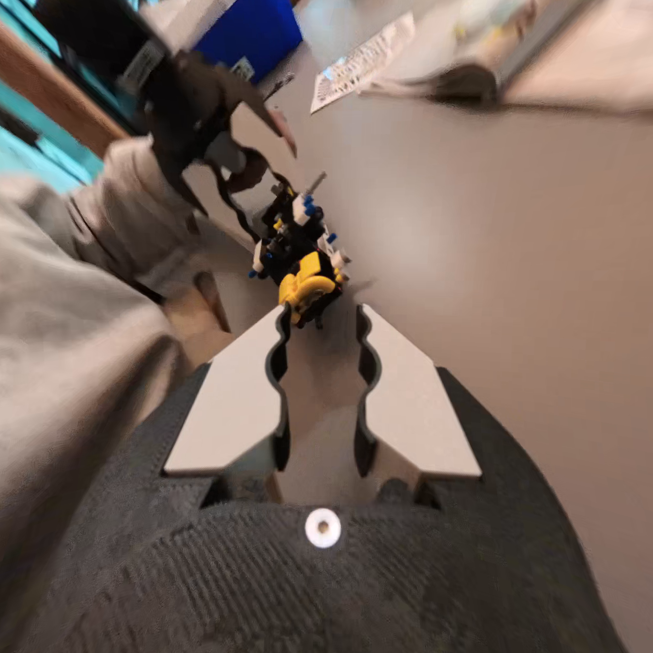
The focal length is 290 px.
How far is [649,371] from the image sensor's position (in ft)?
0.425

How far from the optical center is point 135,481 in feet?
0.196

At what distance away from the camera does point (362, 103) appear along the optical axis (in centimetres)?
34.9

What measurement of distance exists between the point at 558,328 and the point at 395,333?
0.108 m

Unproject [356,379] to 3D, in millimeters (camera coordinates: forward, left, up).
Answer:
(197, -21, -37)

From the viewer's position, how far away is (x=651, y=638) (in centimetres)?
10.0

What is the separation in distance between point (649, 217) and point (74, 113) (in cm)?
216.5

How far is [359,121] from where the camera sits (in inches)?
13.23

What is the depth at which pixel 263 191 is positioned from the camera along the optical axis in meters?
0.378

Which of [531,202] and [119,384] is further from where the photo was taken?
[119,384]

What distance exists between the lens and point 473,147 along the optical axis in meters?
0.235

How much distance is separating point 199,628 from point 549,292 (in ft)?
0.658

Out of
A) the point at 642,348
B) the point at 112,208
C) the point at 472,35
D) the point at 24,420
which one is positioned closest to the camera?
the point at 642,348

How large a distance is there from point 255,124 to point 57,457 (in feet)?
0.896

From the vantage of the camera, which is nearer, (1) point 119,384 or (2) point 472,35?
(1) point 119,384

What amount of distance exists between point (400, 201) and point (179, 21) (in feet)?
1.847

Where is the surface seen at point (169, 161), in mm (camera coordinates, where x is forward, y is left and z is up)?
(241, 131, 138)

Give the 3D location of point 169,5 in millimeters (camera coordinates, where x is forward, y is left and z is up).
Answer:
(512, 276, 564)

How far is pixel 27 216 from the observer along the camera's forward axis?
0.292 metres

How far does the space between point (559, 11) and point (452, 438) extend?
0.341m

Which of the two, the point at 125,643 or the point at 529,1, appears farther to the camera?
the point at 529,1

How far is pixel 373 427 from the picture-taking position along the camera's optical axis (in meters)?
0.072

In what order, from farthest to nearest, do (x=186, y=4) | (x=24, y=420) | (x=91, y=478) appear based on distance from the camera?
(x=186, y=4)
(x=91, y=478)
(x=24, y=420)
